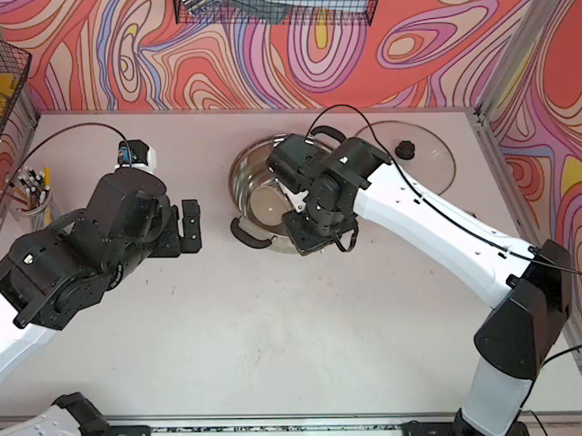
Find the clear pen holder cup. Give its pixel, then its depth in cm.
(27, 189), 86.1 cm
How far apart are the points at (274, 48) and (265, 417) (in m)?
0.775
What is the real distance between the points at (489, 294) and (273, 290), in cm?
50.1
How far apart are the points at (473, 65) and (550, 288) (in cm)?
80.5
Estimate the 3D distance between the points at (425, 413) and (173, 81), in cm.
87.6
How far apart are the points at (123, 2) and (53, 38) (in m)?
0.194
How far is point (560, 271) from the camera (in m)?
0.460
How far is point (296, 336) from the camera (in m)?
0.868
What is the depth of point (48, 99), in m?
1.231
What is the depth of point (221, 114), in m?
1.264
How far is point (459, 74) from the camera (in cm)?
119.3
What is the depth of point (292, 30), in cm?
109.4
